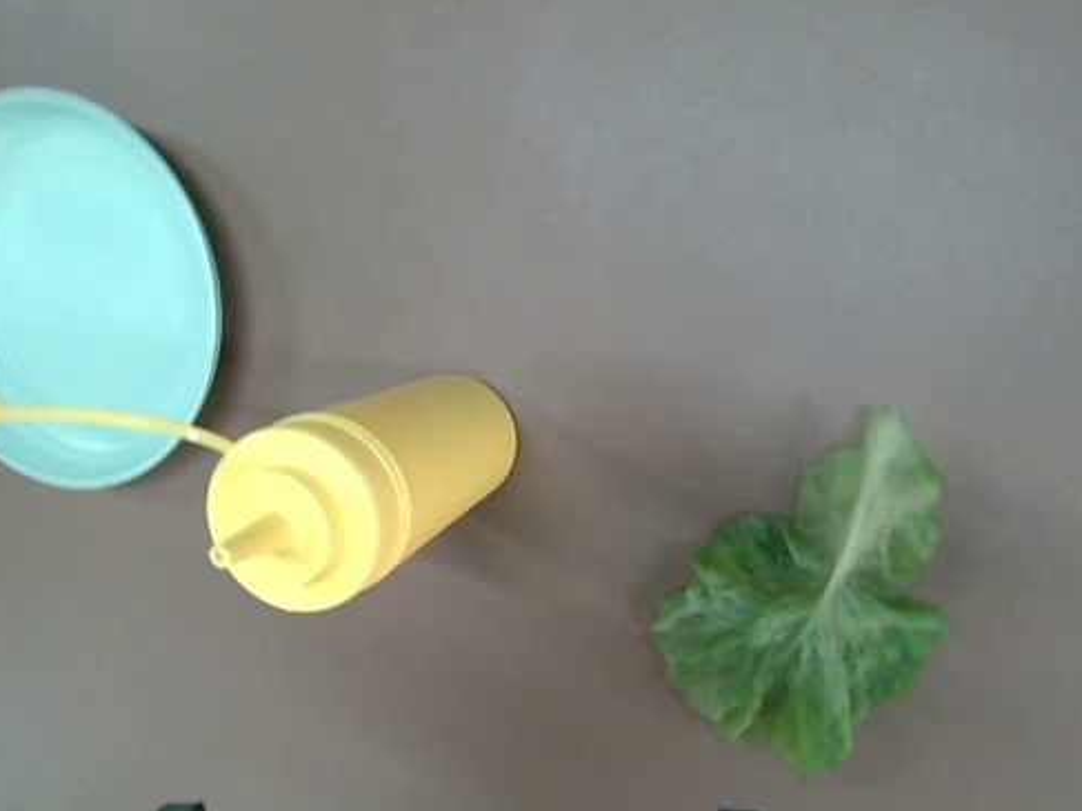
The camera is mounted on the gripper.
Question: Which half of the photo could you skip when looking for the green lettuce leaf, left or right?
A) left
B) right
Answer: A

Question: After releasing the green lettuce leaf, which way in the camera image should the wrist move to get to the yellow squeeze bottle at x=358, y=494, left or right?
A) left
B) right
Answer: A

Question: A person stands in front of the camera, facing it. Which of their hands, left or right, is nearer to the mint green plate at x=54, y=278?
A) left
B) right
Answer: B

